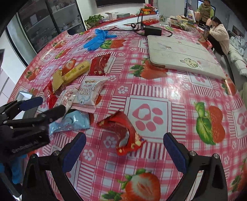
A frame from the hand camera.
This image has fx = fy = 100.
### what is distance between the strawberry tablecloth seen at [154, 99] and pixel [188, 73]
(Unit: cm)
12

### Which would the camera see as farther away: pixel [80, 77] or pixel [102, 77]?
pixel [80, 77]

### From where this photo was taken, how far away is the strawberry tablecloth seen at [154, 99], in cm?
16

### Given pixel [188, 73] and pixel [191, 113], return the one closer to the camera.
pixel [191, 113]

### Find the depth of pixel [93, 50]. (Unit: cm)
27

